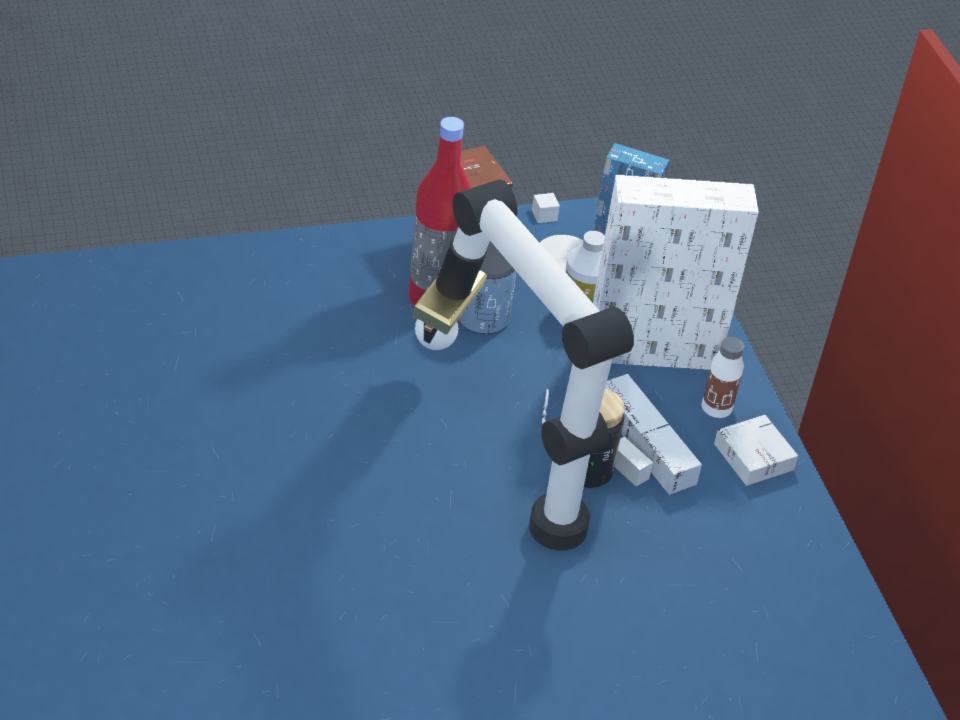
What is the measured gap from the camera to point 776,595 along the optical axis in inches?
89.72

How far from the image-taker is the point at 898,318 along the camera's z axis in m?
2.933

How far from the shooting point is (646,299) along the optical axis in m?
2.466

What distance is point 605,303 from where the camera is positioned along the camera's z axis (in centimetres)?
247.1

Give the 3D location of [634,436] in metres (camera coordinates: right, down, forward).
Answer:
(0.202, 0.100, 2.421)

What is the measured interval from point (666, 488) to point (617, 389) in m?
0.157

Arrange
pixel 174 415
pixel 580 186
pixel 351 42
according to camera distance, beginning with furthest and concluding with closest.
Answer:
pixel 351 42 > pixel 580 186 > pixel 174 415

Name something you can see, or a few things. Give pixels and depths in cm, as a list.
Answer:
- bottle (437, 209): 246.0 cm

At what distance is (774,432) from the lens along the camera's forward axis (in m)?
2.441

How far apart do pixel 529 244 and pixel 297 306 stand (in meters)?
0.499

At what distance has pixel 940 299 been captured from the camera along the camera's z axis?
279.6 cm

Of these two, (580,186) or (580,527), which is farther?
(580,186)

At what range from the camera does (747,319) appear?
3972mm

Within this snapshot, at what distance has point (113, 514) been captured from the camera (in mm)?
2276

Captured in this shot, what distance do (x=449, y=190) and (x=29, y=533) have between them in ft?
2.286

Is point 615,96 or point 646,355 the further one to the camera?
point 615,96

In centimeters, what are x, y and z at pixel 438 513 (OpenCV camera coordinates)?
(-5.2, 19.2, 232.5)

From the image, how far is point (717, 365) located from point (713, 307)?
86mm
